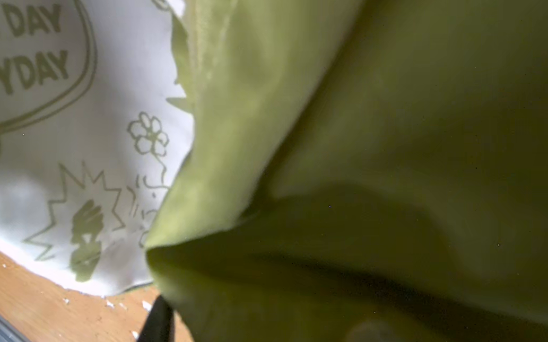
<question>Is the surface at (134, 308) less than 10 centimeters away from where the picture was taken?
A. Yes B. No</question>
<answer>B</answer>
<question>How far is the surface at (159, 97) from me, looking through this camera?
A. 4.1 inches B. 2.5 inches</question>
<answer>A</answer>
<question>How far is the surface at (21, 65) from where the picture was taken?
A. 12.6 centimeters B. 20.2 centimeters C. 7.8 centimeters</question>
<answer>C</answer>
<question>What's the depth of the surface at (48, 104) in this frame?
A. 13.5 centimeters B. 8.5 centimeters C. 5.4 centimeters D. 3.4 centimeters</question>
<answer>B</answer>
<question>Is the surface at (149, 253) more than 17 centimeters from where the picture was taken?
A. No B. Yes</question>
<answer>A</answer>
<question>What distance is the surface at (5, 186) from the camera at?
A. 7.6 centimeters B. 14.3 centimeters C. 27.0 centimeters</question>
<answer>A</answer>
